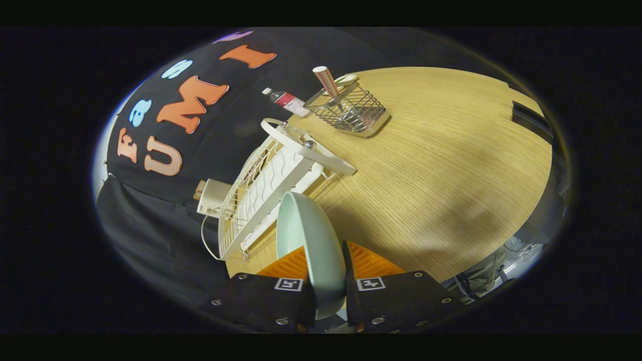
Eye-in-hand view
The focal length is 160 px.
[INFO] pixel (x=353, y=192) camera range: 0.222m
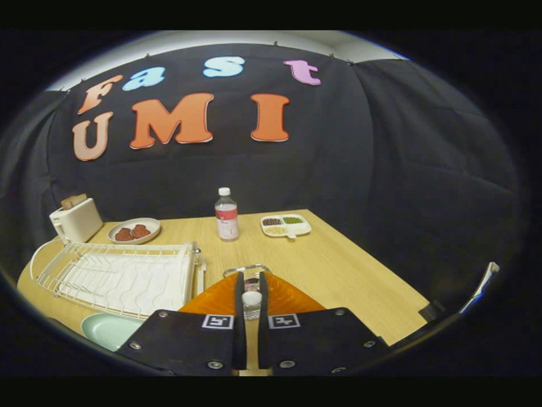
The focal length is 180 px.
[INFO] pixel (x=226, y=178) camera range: 0.663m
